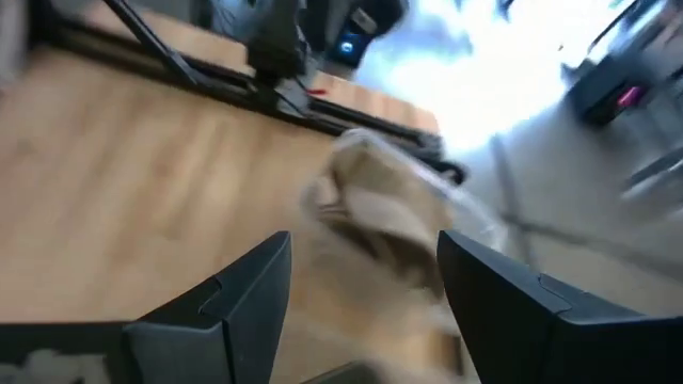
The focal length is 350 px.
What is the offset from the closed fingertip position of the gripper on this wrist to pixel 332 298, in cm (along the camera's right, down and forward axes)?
(-2.4, 13.0, 38.3)

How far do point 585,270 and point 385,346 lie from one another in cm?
215.7

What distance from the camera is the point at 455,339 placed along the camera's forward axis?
0.519 m

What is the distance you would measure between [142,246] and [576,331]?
0.491 m

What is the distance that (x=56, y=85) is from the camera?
0.530 meters

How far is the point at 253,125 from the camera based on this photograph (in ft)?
2.042

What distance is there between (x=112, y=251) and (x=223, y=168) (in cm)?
19.3

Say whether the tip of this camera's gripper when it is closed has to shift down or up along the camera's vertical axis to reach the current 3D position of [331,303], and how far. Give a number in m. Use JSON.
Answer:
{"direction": "down", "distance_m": 0.136}

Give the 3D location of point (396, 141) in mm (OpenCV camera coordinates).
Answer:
(112, -106, 721)

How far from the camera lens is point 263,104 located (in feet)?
2.059

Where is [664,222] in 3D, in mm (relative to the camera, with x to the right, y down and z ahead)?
(2496, 230, 2670)

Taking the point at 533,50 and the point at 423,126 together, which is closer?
the point at 423,126

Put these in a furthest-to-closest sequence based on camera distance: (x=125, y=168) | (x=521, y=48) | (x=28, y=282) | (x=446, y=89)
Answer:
1. (x=521, y=48)
2. (x=446, y=89)
3. (x=125, y=168)
4. (x=28, y=282)

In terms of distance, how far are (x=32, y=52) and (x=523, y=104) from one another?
10.550 feet

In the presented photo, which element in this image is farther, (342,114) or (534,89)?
(534,89)

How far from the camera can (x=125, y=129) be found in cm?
53.0

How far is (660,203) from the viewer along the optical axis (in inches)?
110.83

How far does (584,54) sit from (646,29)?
568 millimetres

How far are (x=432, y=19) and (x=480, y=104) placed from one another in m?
1.110

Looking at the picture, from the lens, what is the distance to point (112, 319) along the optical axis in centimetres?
39.1

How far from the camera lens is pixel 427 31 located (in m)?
3.111

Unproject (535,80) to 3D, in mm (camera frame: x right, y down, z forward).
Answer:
(1831, -1065, 3278)

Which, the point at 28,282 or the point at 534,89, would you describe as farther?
the point at 534,89

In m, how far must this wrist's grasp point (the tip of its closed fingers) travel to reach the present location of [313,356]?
0.385

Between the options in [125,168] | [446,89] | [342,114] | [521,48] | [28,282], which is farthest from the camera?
[521,48]

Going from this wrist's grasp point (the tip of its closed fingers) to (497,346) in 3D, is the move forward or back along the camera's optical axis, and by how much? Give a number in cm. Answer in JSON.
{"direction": "back", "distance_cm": 3.2}

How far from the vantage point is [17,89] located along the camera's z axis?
0.505 m
